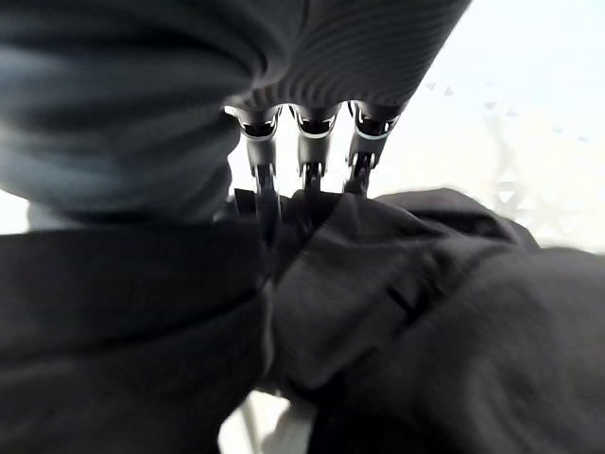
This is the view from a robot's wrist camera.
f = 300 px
camera to point (182, 34) distance pls
No need to be exact. approx. 0.04 m
Point (298, 28) is less than 0.1 m from camera, true? Answer yes or no. yes
What distance is point (225, 321) from the camera at? No need to be exact. approx. 0.07 m
